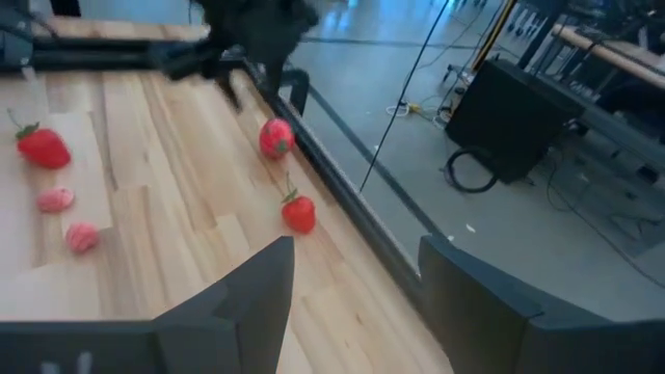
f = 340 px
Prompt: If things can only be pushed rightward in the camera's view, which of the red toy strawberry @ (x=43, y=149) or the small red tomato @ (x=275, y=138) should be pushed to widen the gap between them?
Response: the small red tomato

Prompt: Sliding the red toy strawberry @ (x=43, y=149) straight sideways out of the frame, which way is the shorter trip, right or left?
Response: left

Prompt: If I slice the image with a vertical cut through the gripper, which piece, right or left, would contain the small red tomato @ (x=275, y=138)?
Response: left

